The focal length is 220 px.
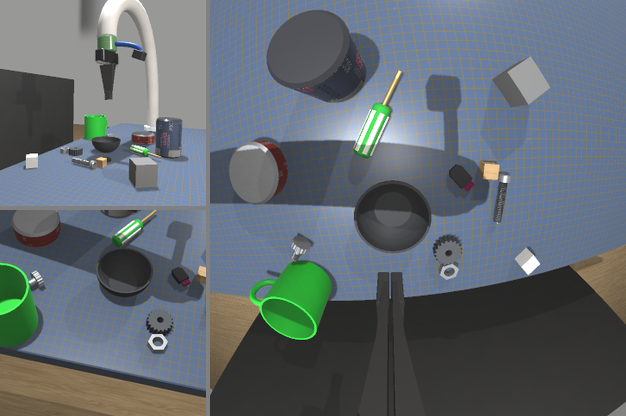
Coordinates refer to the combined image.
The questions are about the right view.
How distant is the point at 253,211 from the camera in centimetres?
27.1

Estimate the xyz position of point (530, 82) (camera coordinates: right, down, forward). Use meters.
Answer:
(0.135, -0.145, 0.209)

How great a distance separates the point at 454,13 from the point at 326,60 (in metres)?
0.203

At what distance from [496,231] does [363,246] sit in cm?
19.5

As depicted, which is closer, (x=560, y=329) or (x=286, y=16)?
(x=286, y=16)

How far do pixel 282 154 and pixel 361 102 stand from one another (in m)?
0.123

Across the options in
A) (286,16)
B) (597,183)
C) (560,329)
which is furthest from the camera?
(560,329)

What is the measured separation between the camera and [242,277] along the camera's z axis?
309mm

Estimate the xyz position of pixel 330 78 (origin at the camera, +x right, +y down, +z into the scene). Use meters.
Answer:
(-0.065, -0.102, 0.144)

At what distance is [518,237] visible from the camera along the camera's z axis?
32.6 centimetres

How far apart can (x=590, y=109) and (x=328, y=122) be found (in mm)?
405

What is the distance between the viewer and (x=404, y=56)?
0.746 ft

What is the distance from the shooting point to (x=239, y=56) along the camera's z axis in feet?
0.625

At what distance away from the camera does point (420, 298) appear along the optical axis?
0.815 m

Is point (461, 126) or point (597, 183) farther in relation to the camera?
point (597, 183)

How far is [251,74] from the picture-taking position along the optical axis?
205 mm

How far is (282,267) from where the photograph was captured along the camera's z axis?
307 millimetres
